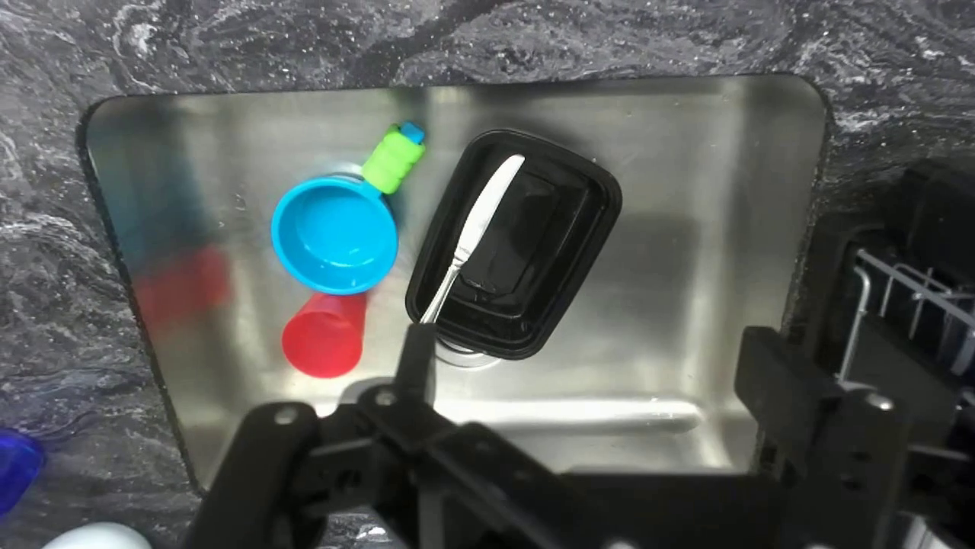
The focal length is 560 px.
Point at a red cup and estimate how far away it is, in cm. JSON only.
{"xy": [324, 335], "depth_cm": 55.4}
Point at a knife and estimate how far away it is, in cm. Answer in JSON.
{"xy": [481, 220], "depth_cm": 55.1}
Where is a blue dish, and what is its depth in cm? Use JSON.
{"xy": [334, 233], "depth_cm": 56.0}
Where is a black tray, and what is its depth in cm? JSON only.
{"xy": [526, 252], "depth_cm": 57.8}
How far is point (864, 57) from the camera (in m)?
0.362
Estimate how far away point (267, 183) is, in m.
0.541
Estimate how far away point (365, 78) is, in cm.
36.2
